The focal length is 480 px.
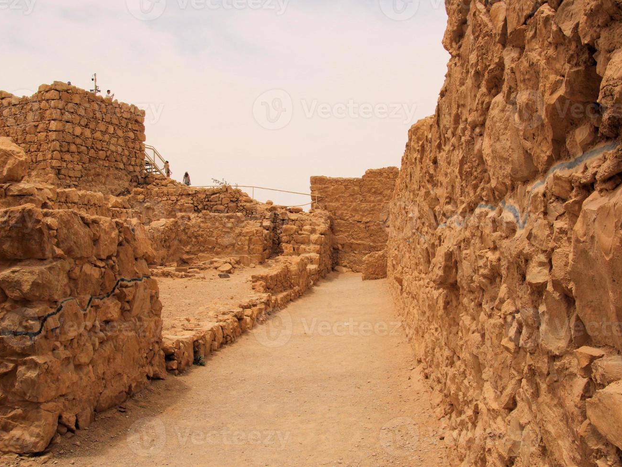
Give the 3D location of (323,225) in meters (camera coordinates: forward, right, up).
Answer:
(16.07, 0.43, 0.28)

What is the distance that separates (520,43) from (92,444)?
4192 mm

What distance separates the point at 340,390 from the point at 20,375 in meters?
3.06

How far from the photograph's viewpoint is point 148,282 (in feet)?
17.9

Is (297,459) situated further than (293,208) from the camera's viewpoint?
No

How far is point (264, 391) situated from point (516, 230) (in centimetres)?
382

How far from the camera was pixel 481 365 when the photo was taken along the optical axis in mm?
2897

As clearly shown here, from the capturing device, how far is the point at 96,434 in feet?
13.4

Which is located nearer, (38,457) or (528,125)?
(528,125)

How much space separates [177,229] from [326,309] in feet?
21.1

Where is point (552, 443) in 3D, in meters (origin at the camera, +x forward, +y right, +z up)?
(1.78, 0.89, -0.78)

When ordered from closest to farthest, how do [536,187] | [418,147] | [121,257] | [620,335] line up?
[620,335] → [536,187] → [121,257] → [418,147]

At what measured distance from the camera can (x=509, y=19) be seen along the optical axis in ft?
7.97

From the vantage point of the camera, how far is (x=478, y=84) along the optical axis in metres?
3.18

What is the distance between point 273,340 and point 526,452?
5863mm

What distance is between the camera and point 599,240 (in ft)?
4.86

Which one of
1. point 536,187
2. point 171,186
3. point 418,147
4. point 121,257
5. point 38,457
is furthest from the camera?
point 171,186

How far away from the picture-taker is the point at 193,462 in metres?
3.78

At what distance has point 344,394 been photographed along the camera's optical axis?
5.09 metres

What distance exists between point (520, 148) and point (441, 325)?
92.8 inches

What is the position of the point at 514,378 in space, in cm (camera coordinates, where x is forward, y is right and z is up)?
(227, 96, -68)

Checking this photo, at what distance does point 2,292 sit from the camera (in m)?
3.83

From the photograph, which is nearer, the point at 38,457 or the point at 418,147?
the point at 38,457
